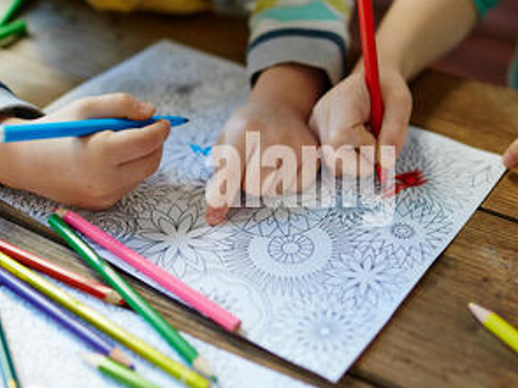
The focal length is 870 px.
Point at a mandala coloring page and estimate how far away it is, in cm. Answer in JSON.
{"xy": [276, 243], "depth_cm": 61.8}
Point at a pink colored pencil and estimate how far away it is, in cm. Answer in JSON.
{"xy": [153, 271], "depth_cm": 58.2}
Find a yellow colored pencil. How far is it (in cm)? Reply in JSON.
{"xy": [99, 322], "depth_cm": 54.9}
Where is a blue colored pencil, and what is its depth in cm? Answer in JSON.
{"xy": [74, 129], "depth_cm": 61.5}
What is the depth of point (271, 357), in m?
0.54
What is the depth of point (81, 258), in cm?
59.9
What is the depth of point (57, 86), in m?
0.77
